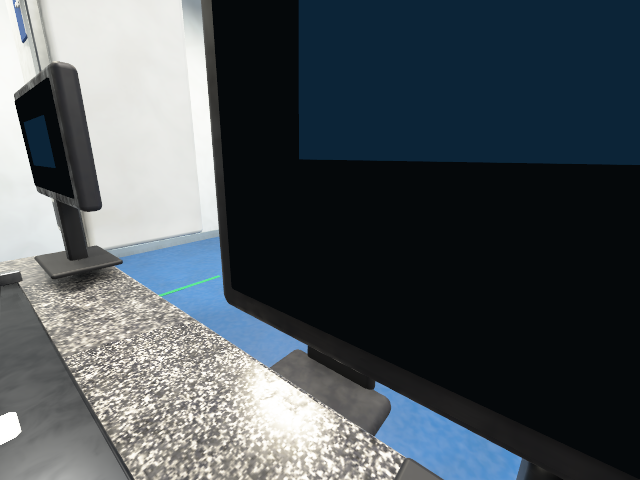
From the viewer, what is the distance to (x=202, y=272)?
3.405 meters

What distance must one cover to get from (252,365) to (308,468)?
27.2cm

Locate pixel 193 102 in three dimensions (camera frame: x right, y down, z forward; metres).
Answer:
(-1.895, -2.060, 4.286)

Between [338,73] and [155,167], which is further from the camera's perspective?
[155,167]

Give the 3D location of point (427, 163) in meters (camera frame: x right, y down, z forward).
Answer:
(0.069, -0.049, 0.183)

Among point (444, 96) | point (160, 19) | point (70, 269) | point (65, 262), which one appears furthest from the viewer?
point (160, 19)

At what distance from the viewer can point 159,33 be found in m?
1.463

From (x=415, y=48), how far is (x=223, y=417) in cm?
62.7

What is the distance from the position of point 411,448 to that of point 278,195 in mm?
1572

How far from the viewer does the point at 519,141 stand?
0.149 meters

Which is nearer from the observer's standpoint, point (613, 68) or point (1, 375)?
point (613, 68)

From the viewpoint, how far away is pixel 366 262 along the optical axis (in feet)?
0.742

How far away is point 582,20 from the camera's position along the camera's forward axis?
12.7 cm

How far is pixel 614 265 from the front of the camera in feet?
0.454

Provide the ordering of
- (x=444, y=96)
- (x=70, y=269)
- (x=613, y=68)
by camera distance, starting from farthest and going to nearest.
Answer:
1. (x=70, y=269)
2. (x=444, y=96)
3. (x=613, y=68)

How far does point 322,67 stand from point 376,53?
0.044 m

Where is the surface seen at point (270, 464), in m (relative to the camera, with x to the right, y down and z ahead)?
(-0.079, 0.359, 0.457)

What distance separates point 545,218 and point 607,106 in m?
0.054

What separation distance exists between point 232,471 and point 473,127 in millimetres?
557

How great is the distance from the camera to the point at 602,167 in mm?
134

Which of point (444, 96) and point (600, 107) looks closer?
point (600, 107)

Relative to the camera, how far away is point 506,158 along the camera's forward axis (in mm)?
154

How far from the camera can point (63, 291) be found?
1.026 m
